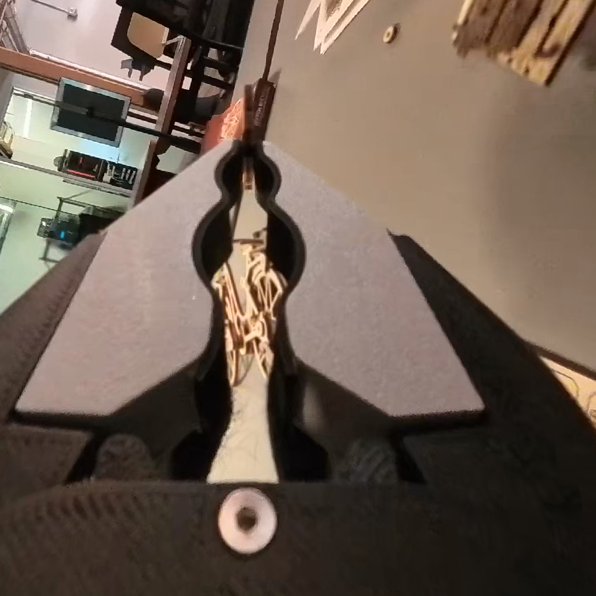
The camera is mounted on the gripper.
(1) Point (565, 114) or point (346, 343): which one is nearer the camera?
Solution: point (346, 343)
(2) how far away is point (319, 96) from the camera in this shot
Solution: about 33.5 centimetres
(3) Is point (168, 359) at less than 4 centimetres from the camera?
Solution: no
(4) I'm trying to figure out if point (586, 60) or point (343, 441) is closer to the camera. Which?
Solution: point (343, 441)
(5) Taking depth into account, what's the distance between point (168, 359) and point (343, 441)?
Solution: about 2.8 centimetres
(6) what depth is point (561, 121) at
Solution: about 14.8 centimetres
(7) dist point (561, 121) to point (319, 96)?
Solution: about 21.9 centimetres
